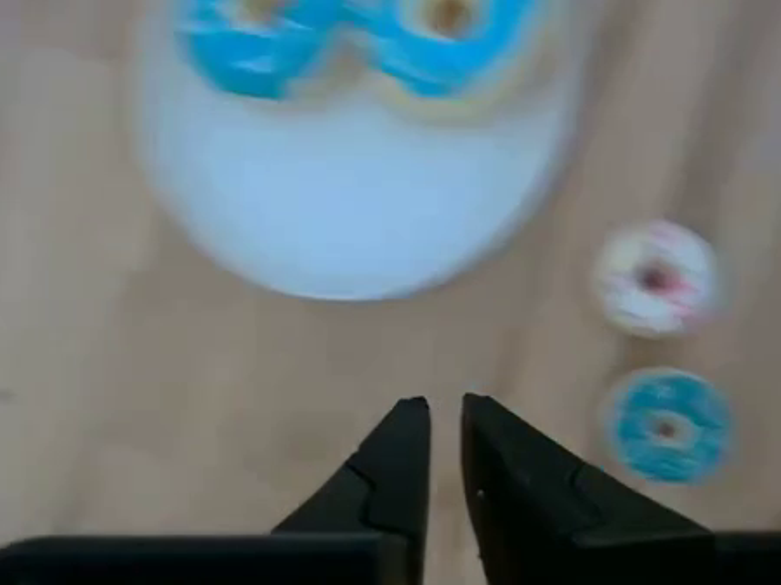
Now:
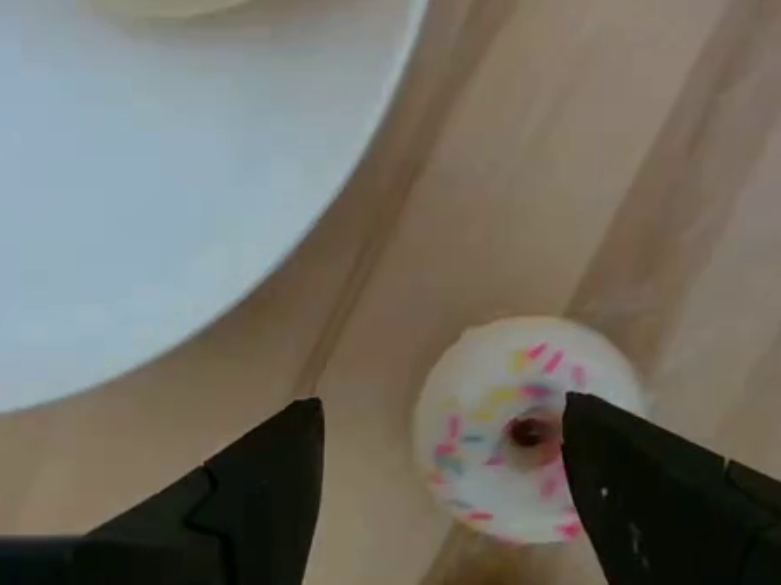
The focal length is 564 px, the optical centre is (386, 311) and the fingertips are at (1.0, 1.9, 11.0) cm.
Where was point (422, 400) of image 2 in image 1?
[594, 269]
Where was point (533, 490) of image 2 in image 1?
[660, 299]
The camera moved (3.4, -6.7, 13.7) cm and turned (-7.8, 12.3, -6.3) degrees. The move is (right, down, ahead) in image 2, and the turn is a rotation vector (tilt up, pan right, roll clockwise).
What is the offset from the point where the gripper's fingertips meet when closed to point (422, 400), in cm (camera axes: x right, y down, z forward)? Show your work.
Same point in image 1: (594, 269)
Lens distortion: small
With the camera's turn undone = (594, 269) rotated by (7.8, -12.3, 6.3) degrees = (474, 211)
Disparity in y = 211 − 400 = -189 px
Pixels from centre = 211 − 311 = -100 px
Depth = (focal length × move down − pixels from centre × move ahead) / disparity = (564 × (-6.7) − (-100) × 13.7) / (-189) = (-3778.8 − (-1370)) / (-189) = -2408.8 / (-189) = 12.7 cm
Right of the camera = (x − centre x) × depth / focal length = (422 − 386) × 12.7 / 564 = 0.8 cm
Down from the camera = (y − centre y) × depth / focal length = (400 − 311) × 12.7 / 564 = 2.0 cm
Offset = (right, down, depth) − fingertips = (0.8, 2.0, 12.7) − (1.0, 1.9, 11.0) = (-0.2, 0.1, 1.7) cm
Is that point where the fingertips would close? no
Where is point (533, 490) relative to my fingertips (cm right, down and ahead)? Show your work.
Same point in image 1: (660, 299)
Lens distortion: small
With the camera's turn undone = (660, 299) rotated by (7.8, -12.3, 6.3) degrees = (528, 247)
Disparity in y = 247 − 490 = -243 px
Pixels from centre = 247 − 311 = -64 px
Depth = (focal length × move down − pixels from centre × move ahead) / disparity = (564 × (-6.7) − (-64) × 13.7) / (-243) = (-3778.8 − (-876.8)) / (-243) = -2902 / (-243) = 11.9 cm
Right of the camera = (x − centre x) × depth / focal length = (533 − 386) × 11.9 / 564 = 3.1 cm
Down from the camera = (y − centre y) × depth / focal length = (490 − 311) × 11.9 / 564 = 3.8 cm
Offset = (right, down, depth) − fingertips = (3.1, 3.8, 11.9) − (1.0, 1.9, 11.0) = (2.1, 1.9, 0.9) cm
Is that point where the fingertips would close? no
